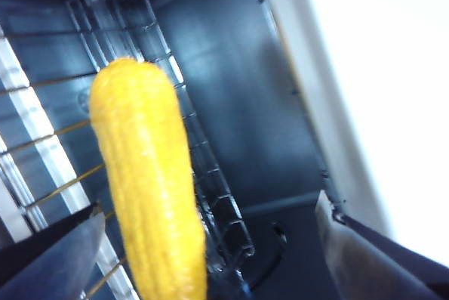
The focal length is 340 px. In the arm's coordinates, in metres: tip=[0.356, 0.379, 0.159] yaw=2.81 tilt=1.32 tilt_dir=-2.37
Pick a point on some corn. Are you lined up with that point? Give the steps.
Corn: at (147, 191)
Where the gripper would land if lowered vertically: (199, 214)
Offset right in the picture ≈ -0.019 m
Offset up in the picture ≈ 0.005 m
Picture right, in the arm's axes = (cos(yaw), sin(yaw)) = (cos(2.81), sin(2.81)) = (-0.946, 0.326)
Picture up, in the arm's axes = (-sin(yaw), cos(yaw)) = (-0.326, -0.946)
Move = offset right * picture right + offset up * picture up = -0.019 * (-0.946, 0.326) + 0.005 * (-0.326, -0.946) = (0.016, -0.011) m
Goal = tip + move = (0.356, 0.379) + (0.016, -0.011) = (0.372, 0.368) m
Distance to move = sqrt(0.016^2 + (-0.011)^2) = 0.019 m
Lined up (within 0.02 m)? 0.019 < 0.02, so yes
